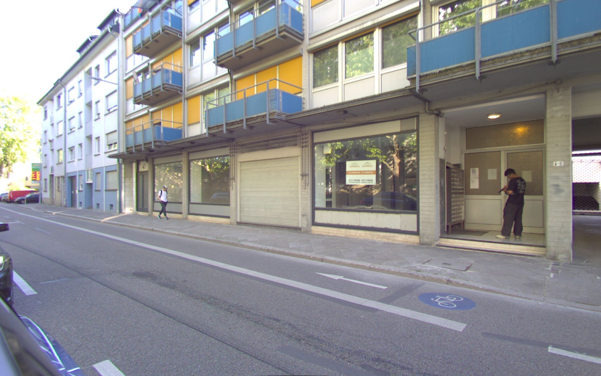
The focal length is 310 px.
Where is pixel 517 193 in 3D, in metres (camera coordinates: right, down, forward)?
(5.37, 0.15, 7.56)

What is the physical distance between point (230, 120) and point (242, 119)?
0.68 metres

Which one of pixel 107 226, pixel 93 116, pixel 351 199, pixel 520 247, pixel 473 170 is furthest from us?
pixel 93 116

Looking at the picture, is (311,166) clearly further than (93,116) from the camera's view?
No

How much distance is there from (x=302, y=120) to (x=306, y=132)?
832mm

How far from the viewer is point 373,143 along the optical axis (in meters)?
10.3

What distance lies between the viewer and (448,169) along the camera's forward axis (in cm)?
830

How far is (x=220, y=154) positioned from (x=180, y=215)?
4.51 metres

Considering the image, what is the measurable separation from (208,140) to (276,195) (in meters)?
4.24

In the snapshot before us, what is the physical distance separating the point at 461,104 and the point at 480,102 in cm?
40

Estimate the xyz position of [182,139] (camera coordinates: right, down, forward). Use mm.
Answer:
(-5101, -2088, 14072)

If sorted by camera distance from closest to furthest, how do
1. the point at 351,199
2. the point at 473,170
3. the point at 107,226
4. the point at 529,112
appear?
the point at 529,112, the point at 473,170, the point at 107,226, the point at 351,199

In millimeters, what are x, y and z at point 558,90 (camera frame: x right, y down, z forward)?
(5248, -1882, 6242)

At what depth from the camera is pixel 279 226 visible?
11.4 m

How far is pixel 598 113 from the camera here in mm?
6284

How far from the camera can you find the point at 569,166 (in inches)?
240

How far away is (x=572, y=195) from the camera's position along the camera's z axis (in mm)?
6042

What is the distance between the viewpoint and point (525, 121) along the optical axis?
8.67 metres

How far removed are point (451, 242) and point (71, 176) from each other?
34.0m

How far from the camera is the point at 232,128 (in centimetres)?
1101

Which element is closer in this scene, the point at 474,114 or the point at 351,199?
the point at 474,114

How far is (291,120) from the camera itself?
385 inches

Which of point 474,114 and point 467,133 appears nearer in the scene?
point 474,114
